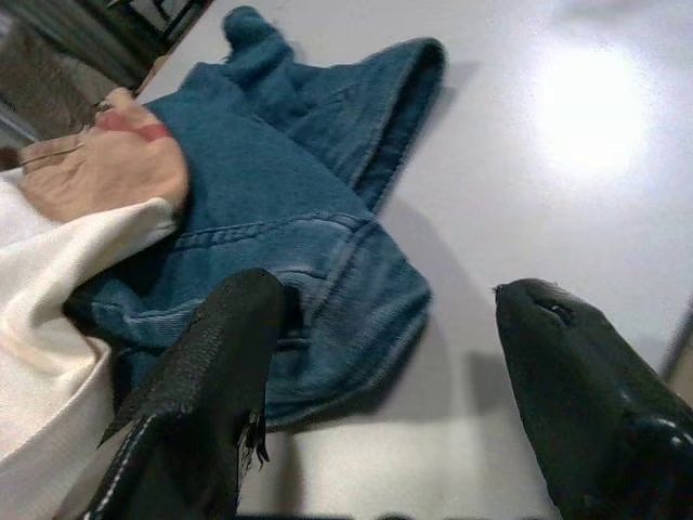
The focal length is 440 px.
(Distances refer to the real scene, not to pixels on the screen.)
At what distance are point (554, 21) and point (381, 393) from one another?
0.556 feet

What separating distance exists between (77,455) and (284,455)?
0.060 metres

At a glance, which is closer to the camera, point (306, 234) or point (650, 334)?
point (650, 334)

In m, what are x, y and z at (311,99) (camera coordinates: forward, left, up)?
(0.238, 0.021, 0.088)

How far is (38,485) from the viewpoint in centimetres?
11.6

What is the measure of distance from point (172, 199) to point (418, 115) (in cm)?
11.3

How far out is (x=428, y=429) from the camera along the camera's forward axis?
117mm

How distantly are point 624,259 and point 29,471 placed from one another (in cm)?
16.6

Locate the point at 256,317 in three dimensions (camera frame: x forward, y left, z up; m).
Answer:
(0.081, 0.017, -0.010)

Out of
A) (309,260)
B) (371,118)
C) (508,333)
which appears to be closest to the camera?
(508,333)

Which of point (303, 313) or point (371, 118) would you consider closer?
point (303, 313)

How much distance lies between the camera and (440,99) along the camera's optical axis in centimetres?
20.0

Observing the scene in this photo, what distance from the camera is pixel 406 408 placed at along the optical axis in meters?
0.122

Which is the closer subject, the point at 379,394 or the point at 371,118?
the point at 379,394

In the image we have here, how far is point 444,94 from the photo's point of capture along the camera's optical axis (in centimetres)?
20.0

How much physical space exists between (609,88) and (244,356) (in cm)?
15.2

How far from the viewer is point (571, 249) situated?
0.411 feet

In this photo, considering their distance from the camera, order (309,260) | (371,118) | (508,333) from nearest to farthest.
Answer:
(508,333), (309,260), (371,118)

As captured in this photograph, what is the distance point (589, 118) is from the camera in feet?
0.486

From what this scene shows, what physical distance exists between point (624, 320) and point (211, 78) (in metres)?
0.263

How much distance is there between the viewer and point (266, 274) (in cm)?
9.4

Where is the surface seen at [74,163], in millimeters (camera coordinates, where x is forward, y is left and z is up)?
(216, 137, 49)

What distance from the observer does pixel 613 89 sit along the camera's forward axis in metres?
0.149
